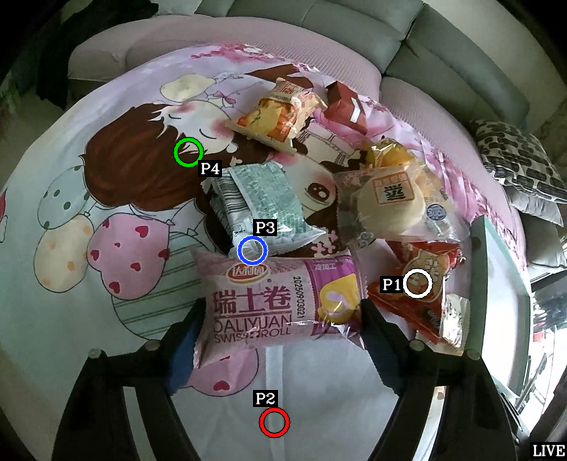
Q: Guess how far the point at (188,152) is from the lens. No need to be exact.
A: 16 cm
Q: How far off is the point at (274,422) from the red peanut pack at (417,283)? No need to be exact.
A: 13 cm
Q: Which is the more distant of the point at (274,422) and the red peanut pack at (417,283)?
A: The red peanut pack at (417,283)
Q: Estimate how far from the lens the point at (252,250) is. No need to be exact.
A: 13 cm
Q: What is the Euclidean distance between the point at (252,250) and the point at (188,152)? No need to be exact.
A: 10 cm
